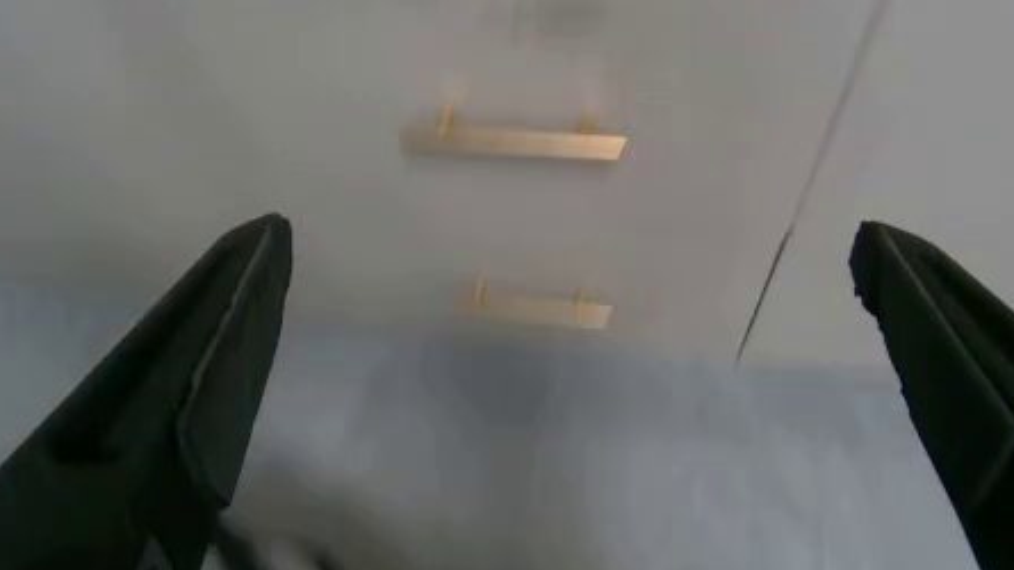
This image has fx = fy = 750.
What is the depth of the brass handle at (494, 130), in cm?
55.3
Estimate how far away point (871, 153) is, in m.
0.52
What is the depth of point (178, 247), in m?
0.75
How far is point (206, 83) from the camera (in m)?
0.54
